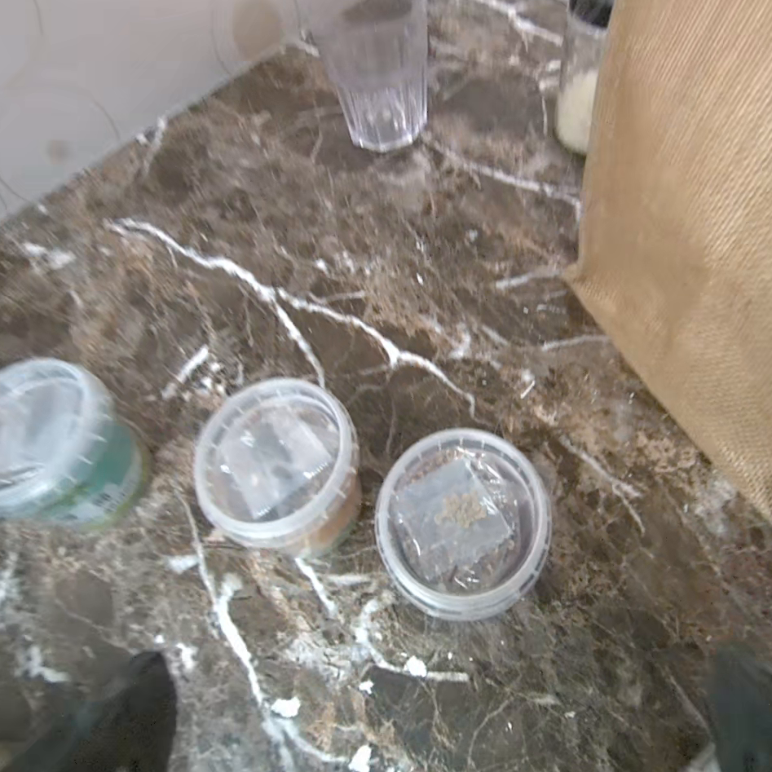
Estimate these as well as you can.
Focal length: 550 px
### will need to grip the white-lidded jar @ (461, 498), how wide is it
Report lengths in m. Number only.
0.067

